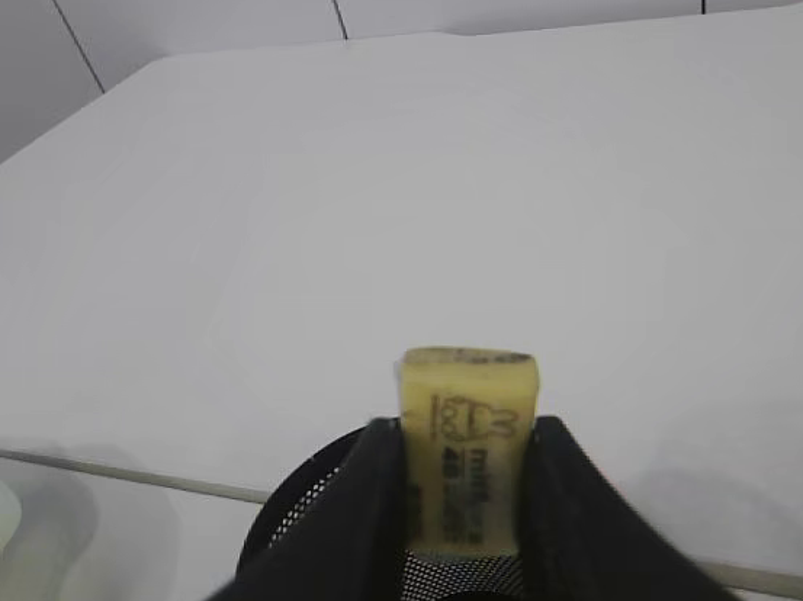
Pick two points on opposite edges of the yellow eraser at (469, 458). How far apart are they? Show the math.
Real size ≈ 3.4 cm
Edges: (469, 349), (469, 558)
Size in the image = 558 - 349 = 209 px
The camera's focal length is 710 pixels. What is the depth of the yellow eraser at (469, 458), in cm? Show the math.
Depth = focal length · real size / size in the image = 710 · 3.4 / 209 = 11.6 cm
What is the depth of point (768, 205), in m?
0.43
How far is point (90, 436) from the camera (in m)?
0.40
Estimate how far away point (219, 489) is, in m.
0.35
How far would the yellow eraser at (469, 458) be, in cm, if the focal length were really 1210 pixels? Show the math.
Depth = focal length · real size / size in the image = 1210 · 3.4 / 209 = 19.7 cm
